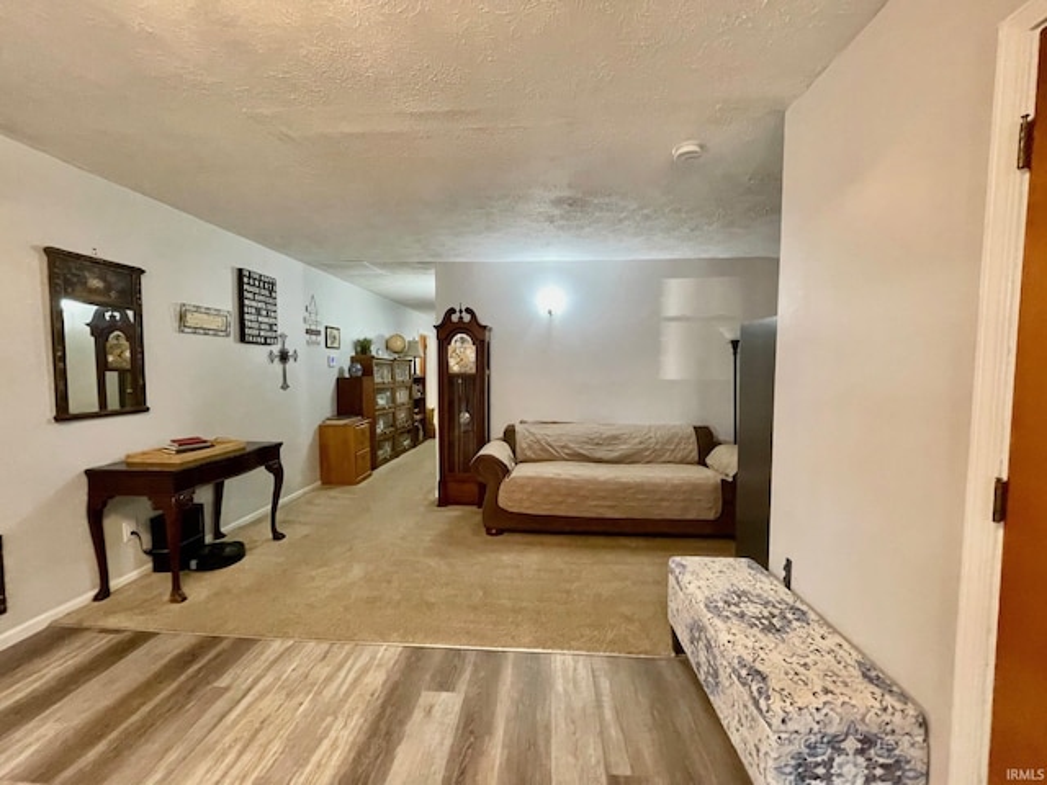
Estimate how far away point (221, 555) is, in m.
3.140
